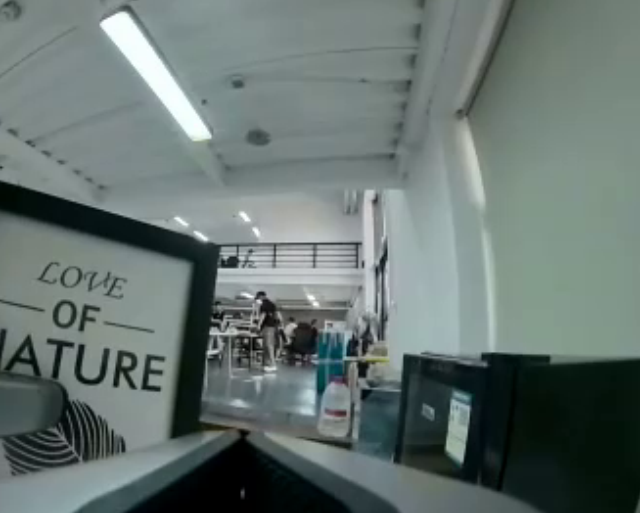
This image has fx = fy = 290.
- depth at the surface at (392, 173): 3.14 meters.
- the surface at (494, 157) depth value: 1.70 meters.
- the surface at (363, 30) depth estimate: 1.73 meters.
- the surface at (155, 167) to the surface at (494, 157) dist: 3.32 meters.
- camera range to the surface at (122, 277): 0.14 meters.
